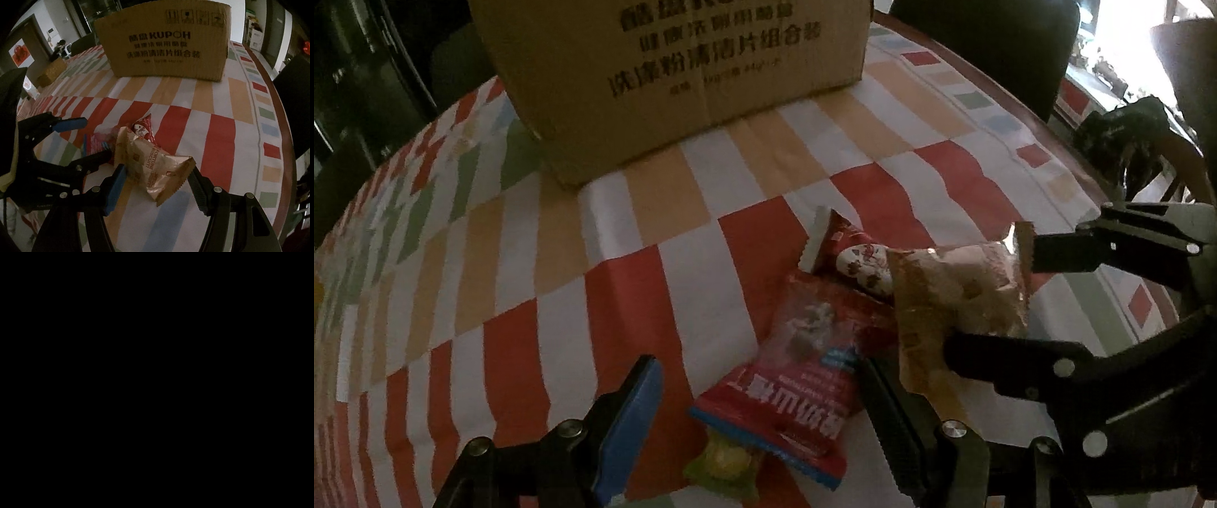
Operator: Tell which is farther away: the biscuit packet at pixel (153, 165) or the spot at (236, 70).
Robot: the spot at (236, 70)
Operator: What's the distance from my viewpoint to the spot at (242, 102) (inches)?
Robot: 6.5 inches
Operator: Would the spot at (122, 196) be farther from the viewpoint than the spot at (241, 47)? Yes or no?
Robot: no
Operator: What's the distance to the spot at (135, 131) from the camera position (inches)?
Robot: 6.0 inches
Operator: Find the distance between the spot at (198, 44) and the camera. Use inches.
Robot: 5.5 inches
Operator: How far does the camera sit from the spot at (68, 159) (inches)?
Robot: 6.7 inches
